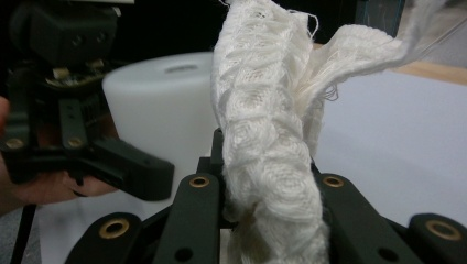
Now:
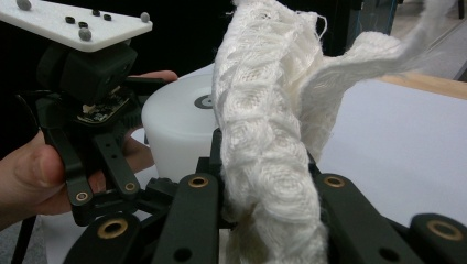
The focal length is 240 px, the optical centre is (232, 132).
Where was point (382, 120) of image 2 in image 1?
[384, 110]
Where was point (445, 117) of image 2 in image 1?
[451, 106]
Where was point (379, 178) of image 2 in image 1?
[378, 170]
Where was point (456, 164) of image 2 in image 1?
[460, 155]
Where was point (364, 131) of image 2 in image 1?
[364, 122]
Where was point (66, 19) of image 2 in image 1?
out of view
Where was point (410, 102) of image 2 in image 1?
[414, 92]
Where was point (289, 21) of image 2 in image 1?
moved
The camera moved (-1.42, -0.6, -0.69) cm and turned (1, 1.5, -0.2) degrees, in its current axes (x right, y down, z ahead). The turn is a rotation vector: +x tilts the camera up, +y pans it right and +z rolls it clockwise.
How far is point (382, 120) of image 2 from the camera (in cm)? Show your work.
In image 1: (384, 110)
Lens distortion: small
Corrected for the turn = (384, 110) rotated by (-1, -1.5, 0.2) degrees = (375, 115)
Shift in x = 375 - 382 = -7 px, too small to triangulate
Depth by eye ≈ 31.8 cm
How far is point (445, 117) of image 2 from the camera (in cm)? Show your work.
In image 1: (451, 106)
Lens distortion: small
Corrected for the turn = (451, 106) rotated by (-1, -1.5, 0.2) degrees = (439, 112)
Shift in x = 439 - 445 = -6 px, too small to triangulate
Depth by eye ≈ 30.4 cm
